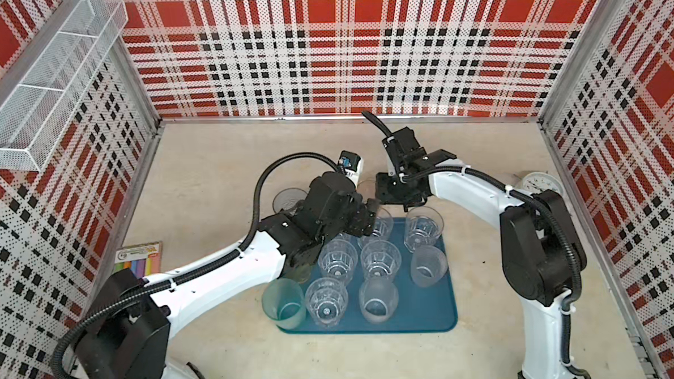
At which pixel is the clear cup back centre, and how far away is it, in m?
(379, 262), 0.929 m
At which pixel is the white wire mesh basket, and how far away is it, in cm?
(20, 135), 69.2 cm
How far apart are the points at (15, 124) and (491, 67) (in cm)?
109.4
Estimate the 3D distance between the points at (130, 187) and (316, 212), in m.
0.751
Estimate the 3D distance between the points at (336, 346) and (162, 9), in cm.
85.9
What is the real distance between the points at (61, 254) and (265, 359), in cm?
47.6
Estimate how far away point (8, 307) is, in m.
0.722
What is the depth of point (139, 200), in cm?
106.5
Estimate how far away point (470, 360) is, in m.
0.822
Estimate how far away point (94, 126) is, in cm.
98.8
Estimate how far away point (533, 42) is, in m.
1.083
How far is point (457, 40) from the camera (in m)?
1.086
